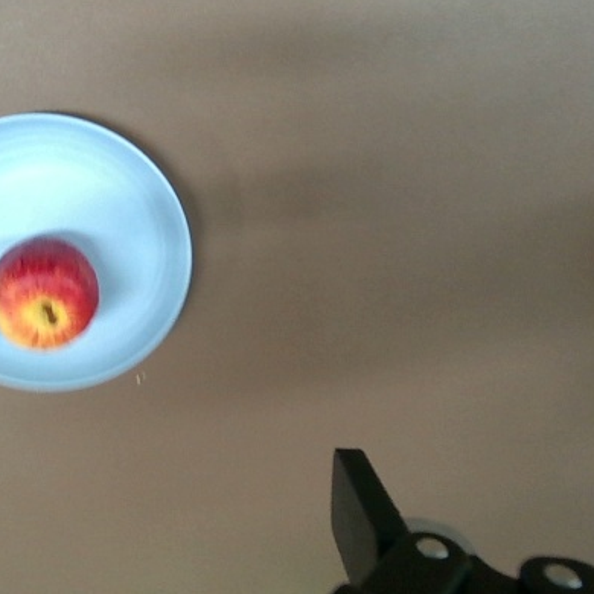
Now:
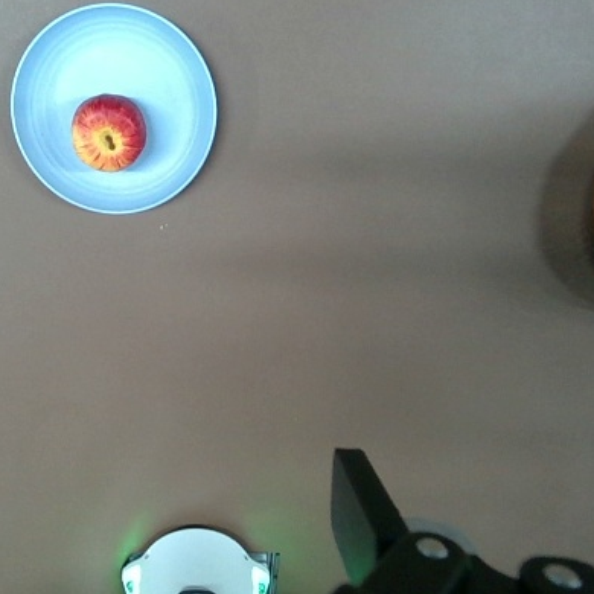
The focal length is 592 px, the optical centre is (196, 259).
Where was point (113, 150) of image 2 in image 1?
[55, 323]
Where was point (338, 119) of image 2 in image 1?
[351, 207]
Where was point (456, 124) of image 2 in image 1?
[501, 186]
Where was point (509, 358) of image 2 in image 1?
[586, 442]
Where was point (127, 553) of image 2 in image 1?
out of view
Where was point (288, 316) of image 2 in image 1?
[317, 449]
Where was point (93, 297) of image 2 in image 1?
[66, 475]
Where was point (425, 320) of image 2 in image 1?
[484, 420]
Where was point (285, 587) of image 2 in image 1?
out of view
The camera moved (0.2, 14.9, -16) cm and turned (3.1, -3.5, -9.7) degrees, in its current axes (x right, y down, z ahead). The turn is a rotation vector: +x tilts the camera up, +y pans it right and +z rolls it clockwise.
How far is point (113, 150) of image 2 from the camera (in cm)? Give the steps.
Match in image 1: (55, 323)
Lens distortion: small
Without the rotation = (55, 323) rotated by (-3.1, 3.5, 9.7) degrees = (80, 333)
Disparity in y = 333 - 150 = 183 px
Pixels from centre = 333 - 259 = 74 px
Depth = (focal length * move down - pixels from centre * move ahead) / disparity = (592 * 14.9 - 74 * (-16)) / 183 = (8820.8 - (-1184)) / 183 = 10004.8 / 183 = 54.7 cm
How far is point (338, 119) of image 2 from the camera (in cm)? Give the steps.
Match in image 1: (351, 207)
Lens distortion: small
Without the rotation = (351, 207) rotated by (-3.1, 3.5, 9.7) degrees = (394, 269)
Disparity in y = 269 - 119 = 150 px
Pixels from centre = 269 - 259 = 10 px
Depth = (focal length * move down - pixels from centre * move ahead) / disparity = (592 * 14.9 - 10 * (-16)) / 150 = (8820.8 - (-160)) / 150 = 8980.8 / 150 = 59.9 cm
